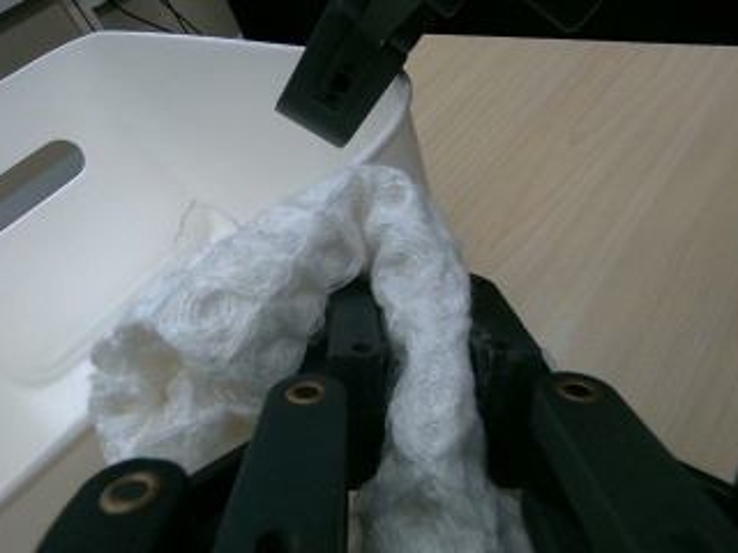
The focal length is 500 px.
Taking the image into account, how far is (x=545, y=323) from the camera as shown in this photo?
0.795 ft

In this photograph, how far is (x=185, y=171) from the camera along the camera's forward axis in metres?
0.322

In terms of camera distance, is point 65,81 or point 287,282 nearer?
point 287,282

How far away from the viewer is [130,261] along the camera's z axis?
1.091 feet

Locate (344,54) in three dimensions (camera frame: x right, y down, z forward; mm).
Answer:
(-6, -57, 127)

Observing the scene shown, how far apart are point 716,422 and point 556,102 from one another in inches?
9.51

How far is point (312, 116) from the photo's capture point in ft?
0.466

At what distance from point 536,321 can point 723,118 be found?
18.2 cm

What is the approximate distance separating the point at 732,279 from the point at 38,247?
0.374m

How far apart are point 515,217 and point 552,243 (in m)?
0.029

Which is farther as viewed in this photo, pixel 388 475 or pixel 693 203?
pixel 693 203

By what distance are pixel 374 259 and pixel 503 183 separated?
0.242m

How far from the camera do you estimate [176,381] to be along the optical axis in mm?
89

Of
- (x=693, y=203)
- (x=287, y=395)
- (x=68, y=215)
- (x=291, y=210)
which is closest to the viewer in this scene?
(x=287, y=395)

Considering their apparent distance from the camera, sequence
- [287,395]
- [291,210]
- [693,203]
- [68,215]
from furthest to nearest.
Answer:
1. [68,215]
2. [693,203]
3. [291,210]
4. [287,395]

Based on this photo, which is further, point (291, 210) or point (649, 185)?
point (649, 185)

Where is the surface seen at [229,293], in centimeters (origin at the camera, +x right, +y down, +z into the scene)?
(-2.3, 0.3, 8.4)

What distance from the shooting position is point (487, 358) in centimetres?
7.8

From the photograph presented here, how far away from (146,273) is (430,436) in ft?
1.022

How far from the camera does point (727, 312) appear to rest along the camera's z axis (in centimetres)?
21.8

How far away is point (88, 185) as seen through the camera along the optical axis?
30.6 centimetres

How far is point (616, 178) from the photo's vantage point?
0.290 m

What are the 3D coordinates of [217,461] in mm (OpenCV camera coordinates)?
(-21, 26, 69)
